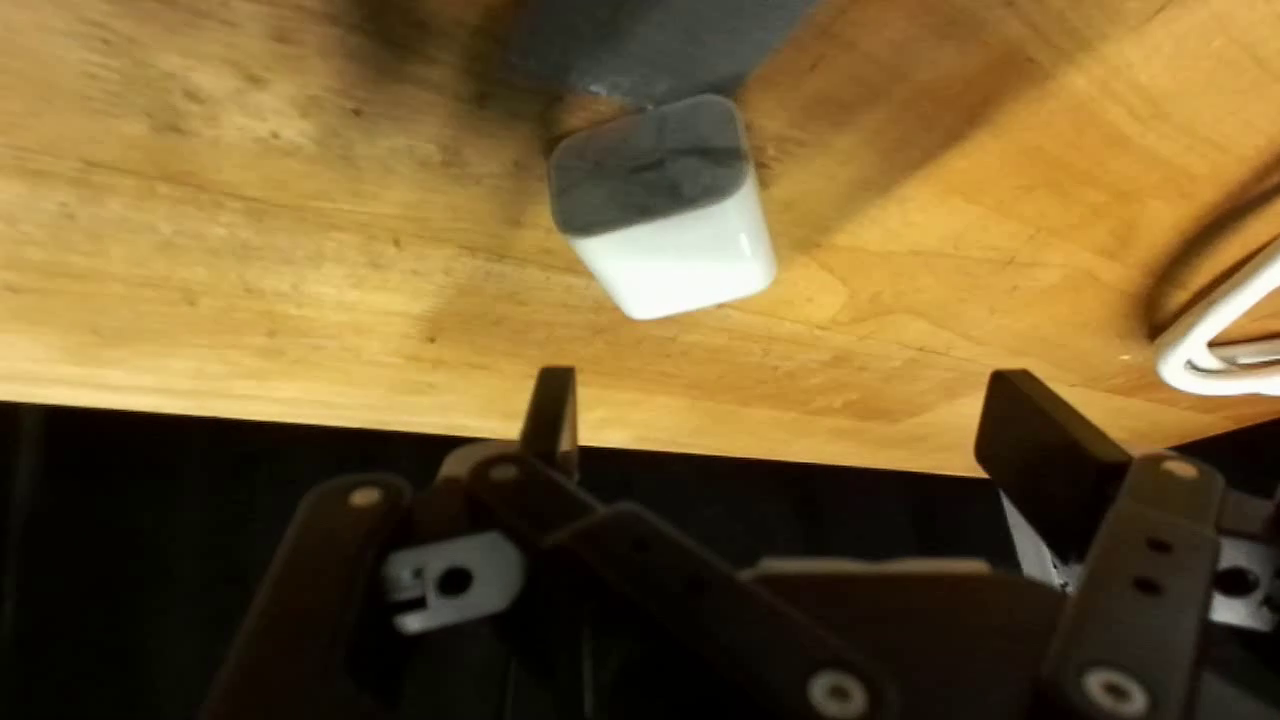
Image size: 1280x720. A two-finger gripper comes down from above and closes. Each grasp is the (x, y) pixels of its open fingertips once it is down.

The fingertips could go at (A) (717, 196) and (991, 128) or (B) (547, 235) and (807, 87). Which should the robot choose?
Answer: B

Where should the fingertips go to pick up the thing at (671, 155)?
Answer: [[546, 219], [804, 147]]

